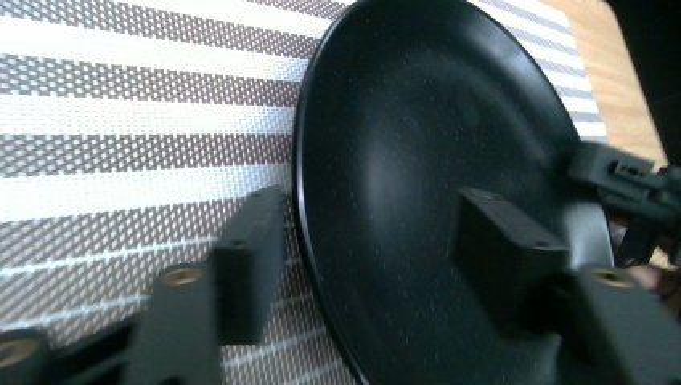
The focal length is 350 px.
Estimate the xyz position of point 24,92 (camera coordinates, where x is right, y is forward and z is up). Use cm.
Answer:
(-8.3, 9.2, 2.7)

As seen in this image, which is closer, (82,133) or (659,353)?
(659,353)

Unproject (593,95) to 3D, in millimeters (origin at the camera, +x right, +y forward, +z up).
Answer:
(247, 338, 95)

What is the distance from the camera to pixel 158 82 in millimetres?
111

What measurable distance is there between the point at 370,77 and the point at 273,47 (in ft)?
0.14

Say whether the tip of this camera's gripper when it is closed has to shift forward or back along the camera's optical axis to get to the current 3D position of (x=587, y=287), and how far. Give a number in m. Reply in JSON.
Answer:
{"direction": "back", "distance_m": 0.052}

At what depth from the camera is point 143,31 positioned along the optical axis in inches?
4.41

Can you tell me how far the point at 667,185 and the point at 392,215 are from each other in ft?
0.56

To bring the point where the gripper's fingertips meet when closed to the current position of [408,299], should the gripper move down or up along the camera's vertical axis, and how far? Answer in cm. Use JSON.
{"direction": "down", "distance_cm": 3.4}

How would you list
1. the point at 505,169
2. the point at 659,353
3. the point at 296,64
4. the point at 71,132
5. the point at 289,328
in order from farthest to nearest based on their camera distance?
the point at 505,169 > the point at 296,64 > the point at 289,328 > the point at 71,132 > the point at 659,353

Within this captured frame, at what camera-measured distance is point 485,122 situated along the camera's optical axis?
0.20m

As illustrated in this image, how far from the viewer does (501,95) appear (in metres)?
0.20

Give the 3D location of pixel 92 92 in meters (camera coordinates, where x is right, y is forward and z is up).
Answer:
(-0.072, 0.100, 0.029)

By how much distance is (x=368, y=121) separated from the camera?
0.473 feet

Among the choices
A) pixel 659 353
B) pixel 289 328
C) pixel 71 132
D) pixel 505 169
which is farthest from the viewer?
pixel 505 169

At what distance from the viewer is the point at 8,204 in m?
0.09

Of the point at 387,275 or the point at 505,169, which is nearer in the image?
the point at 387,275

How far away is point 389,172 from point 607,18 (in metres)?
0.47

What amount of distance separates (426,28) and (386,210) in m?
0.10

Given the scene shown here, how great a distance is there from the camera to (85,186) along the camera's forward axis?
94 mm

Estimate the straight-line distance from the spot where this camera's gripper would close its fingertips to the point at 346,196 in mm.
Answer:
17

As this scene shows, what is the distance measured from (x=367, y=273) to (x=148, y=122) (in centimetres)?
8.8

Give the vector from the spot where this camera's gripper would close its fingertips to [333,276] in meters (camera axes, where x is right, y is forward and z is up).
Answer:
(-0.012, -0.002, -0.019)

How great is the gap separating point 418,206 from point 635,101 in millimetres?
424

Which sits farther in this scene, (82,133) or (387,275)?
(387,275)

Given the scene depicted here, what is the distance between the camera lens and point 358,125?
0.14m

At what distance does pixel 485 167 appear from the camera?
188 mm
